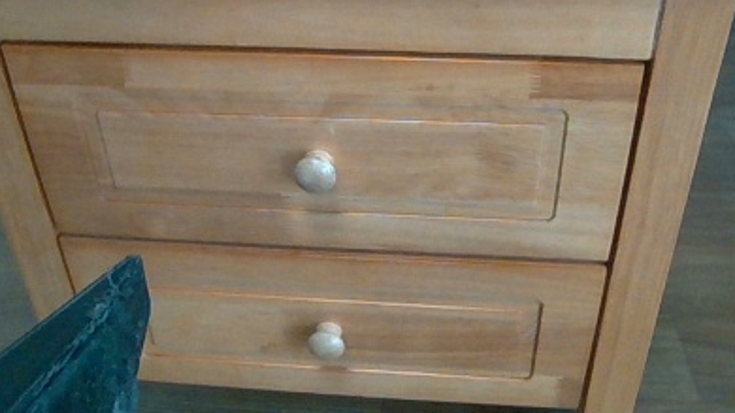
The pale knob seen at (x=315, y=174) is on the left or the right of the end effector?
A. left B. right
A.
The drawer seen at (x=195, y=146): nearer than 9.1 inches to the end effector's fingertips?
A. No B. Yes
A.
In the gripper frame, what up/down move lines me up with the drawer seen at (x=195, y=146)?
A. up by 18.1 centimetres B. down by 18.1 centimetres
B.
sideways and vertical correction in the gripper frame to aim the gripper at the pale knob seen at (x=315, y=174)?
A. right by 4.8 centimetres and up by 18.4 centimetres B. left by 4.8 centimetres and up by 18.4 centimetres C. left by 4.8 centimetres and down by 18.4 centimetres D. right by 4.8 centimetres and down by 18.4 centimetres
C.
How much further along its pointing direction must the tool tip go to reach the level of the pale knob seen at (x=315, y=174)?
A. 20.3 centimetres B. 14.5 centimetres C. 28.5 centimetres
C.
